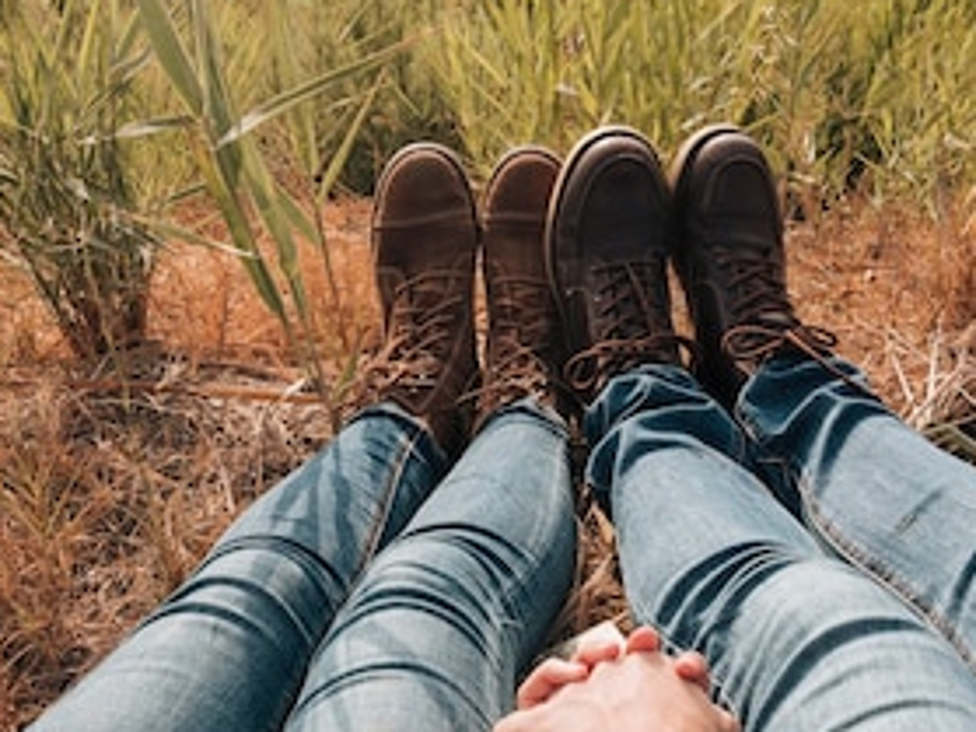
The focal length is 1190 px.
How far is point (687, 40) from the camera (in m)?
1.053
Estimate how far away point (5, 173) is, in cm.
82.1
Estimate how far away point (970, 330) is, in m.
0.904
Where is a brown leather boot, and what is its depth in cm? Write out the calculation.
Location: (425, 292)
Opposite edges: (421, 145), (446, 450)
Size in the image = sqrt((446 - 421)**2 + (450 - 145)**2) = 306 px
Actual size ~ 25.0 cm
Distance = focal length * actual size / size in the image = 1190 * 25.0 / 306 = 97.2 cm
